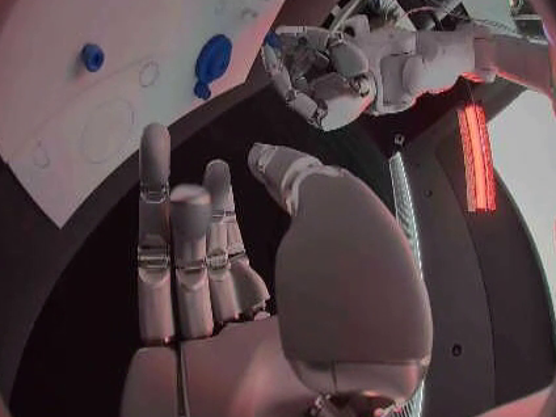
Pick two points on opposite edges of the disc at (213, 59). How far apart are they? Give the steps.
Real size ~ 5.9 cm
Endpoints: (207, 85), (220, 34)
Size in pixels = sqrt((220 - 207)**2 + (85 - 34)**2) = 53 px
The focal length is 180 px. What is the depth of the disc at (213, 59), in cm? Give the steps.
Depth = focal length * real size / size in pixels = 180 * 5.9 / 53 = 20.0 cm
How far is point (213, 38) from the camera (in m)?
0.168
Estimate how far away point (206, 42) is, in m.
0.166
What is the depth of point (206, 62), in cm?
18.1
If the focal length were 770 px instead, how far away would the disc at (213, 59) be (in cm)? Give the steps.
Depth = focal length * real size / size in pixels = 770 * 5.9 / 53 = 85.7 cm
